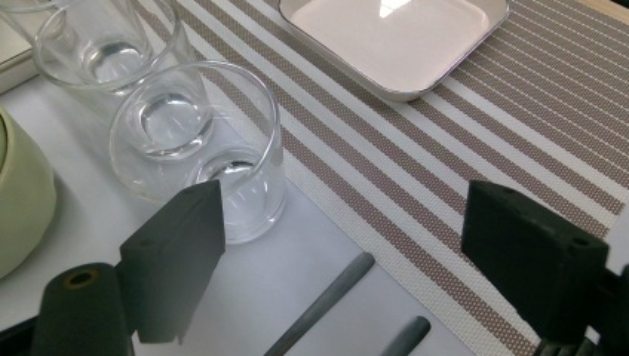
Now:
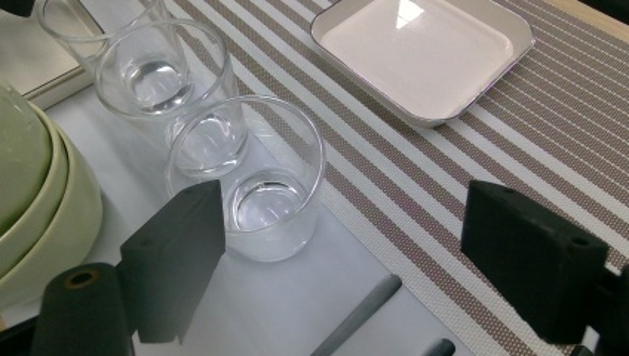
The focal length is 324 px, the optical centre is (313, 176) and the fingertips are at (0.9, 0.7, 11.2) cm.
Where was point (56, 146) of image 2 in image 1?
out of view
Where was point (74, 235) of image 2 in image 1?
[16, 219]
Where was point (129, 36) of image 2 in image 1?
[78, 5]
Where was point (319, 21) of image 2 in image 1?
out of view
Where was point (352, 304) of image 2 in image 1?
[324, 284]
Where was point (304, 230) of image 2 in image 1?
[271, 208]
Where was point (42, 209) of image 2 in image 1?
out of view
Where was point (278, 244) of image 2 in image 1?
[247, 225]
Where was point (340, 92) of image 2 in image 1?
[311, 69]
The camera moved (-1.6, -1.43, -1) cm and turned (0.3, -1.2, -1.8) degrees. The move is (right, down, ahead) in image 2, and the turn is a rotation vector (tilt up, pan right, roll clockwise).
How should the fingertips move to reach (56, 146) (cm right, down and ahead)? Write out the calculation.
In image 1: out of view, so can't triangulate
Depth by eye ≈ 16.5 cm
Right of the camera ≈ -13.3 cm
Down from the camera ≈ -1.6 cm
From the fingertips = (right, down, depth) - fingertips = (-13.3, -1.6, 16.5) - (0.9, 0.7, 11.2) = (-14.2, -2.3, 5.3) cm
Between the fingers? no
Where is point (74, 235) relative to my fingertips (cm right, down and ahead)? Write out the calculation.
In image 1: (16, 219)
Lens distortion: small
With the camera's turn undone = (16, 219) rotated by (-0.3, 1.2, 1.8) degrees = (27, 211)
Disparity in x = 27 - 74 = -47 px
Pixels from centre = 27 - 313 = -286 px
Depth = (focal length * move right - pixels from centre * move ahead) / disparity = (324 * (-1.6) - (-286) * (-1)) / (-47) = (-518.4 - 286) / (-47) = -804.4 / (-47) = 17.1 cm
Right of the camera ≈ -12.8 cm
Down from the camera ≈ 3.1 cm
From the fingertips = (right, down, depth) - fingertips = (-12.8, 3.1, 17.1) - (0.9, 0.7, 11.2) = (-13.7, 2.4, 5.9) cm
Between the fingers? no
